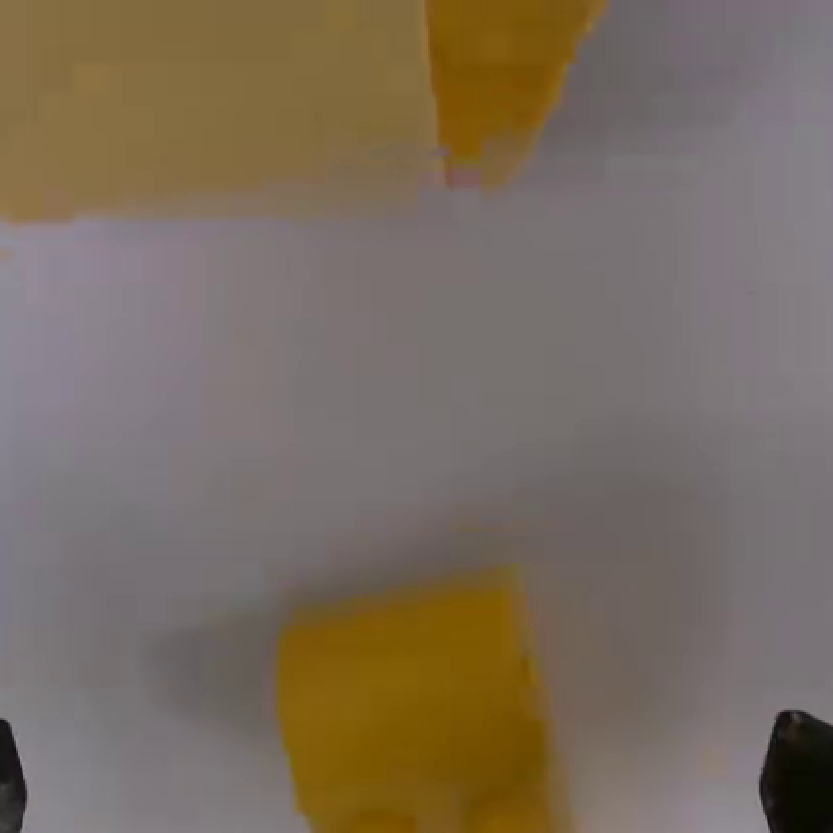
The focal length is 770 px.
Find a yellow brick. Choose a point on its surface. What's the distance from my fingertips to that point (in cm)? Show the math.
Where the fingertips would meet: at (395, 759), depth ≈ 9.5 cm
Yellow brick: at (417, 714), depth ≈ 8.7 cm
Ahead = object depth - fingertip depth = 8.7 - 9.5 = -0.8 cm
Right of the fingertips ≈ 0.2 cm
Down from the fingertips ≈ -0.8 cm
Total distance = √(ahead² + right² + down²) = √((-0.8)² + 0.2² + (-0.8)²) = 1.1 cm
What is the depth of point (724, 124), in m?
0.07
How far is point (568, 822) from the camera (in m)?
0.12
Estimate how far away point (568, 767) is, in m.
0.12
